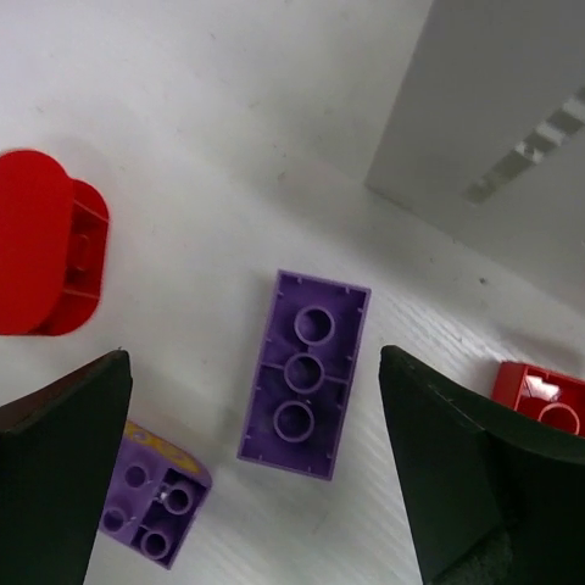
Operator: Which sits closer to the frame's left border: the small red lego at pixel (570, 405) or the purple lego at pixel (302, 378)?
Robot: The purple lego
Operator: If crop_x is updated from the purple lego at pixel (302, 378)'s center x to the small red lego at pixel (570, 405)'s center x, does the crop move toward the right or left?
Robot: Right
